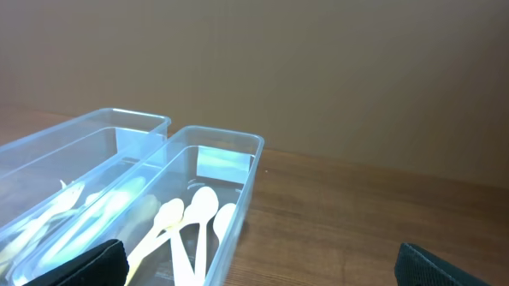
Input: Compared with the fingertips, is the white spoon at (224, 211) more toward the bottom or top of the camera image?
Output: top
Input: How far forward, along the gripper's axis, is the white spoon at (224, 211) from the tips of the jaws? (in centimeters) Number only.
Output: 24.6
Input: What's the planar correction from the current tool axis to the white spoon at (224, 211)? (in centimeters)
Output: 5.2 left, then 16.3 down
